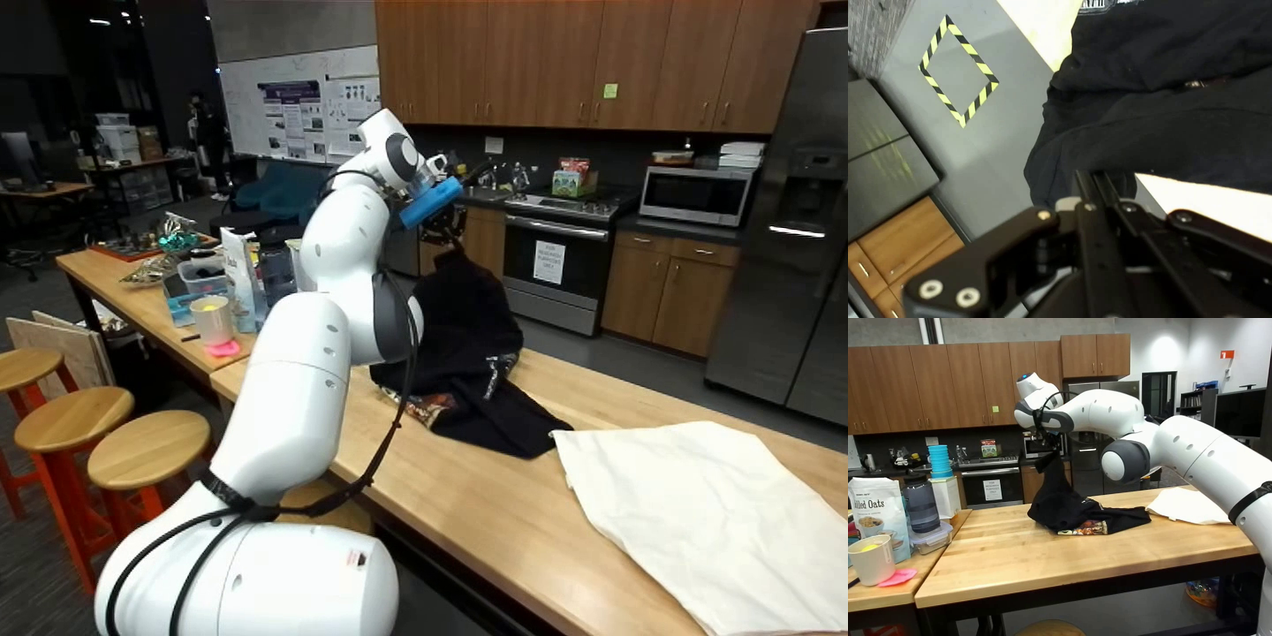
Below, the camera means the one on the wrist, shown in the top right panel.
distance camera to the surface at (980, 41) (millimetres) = 1612
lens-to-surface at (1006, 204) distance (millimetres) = 1996
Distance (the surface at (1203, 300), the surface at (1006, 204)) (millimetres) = 1970
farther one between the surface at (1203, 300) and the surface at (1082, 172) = surface at (1082, 172)
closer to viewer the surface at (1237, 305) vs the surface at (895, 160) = surface at (1237, 305)
